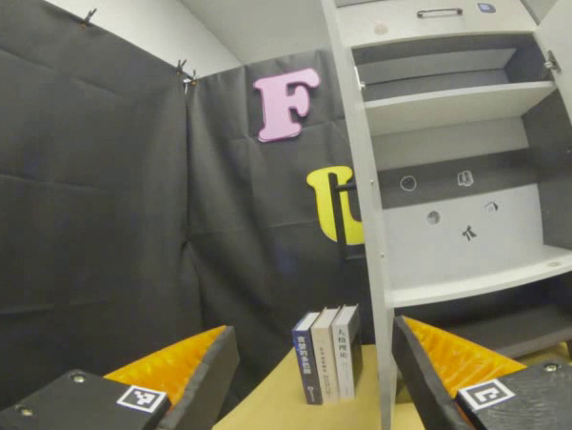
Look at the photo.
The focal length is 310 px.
Judging from the image, how far is point (x=182, y=153) from point (x=89, y=252), in cm?
approx. 57.7 centimeters
Distance of point (x=411, y=181) relative to point (x=463, y=139), in cm?
approx. 18.4 centimeters
Is the distance from the camera to point (x=182, y=153) smaller than the distance from the camera to point (x=89, y=252)?
no
